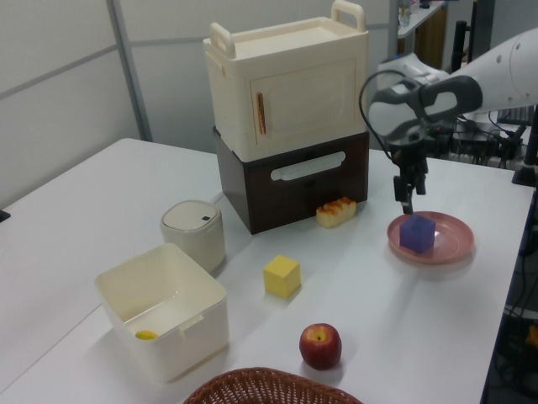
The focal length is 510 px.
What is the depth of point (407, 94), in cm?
89.4
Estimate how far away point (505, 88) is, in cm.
76.4
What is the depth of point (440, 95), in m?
0.835
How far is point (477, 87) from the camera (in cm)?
78.7
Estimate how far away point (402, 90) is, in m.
0.939
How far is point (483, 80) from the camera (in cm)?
78.1
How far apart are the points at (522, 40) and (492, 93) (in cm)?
8.4
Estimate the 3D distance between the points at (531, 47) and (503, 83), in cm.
6.8
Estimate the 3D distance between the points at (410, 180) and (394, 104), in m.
0.264
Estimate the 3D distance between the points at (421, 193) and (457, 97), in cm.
44.4
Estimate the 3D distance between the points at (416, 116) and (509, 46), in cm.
18.7
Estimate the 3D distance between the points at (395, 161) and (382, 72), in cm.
20.0
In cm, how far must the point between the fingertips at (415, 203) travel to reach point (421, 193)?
4.3
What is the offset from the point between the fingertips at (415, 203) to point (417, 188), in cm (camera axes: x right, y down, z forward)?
1.2, -3.4, 2.8
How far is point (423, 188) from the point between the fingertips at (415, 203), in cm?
4.7
